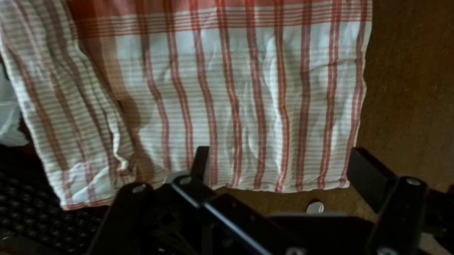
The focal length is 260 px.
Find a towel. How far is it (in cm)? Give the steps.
Location: (241, 95)
Opposite edges: (20, 104), (362, 104)
Size in the image = 362 - 20 = 342 px
True size ~ 36.7 cm
Distance = focal length * true size / size in the image = 260 * 36.7 / 342 = 27.9 cm
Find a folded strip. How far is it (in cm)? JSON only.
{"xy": [67, 117], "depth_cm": 30.0}
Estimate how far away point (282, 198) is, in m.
0.369
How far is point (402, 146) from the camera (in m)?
0.345
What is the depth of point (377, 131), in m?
0.339
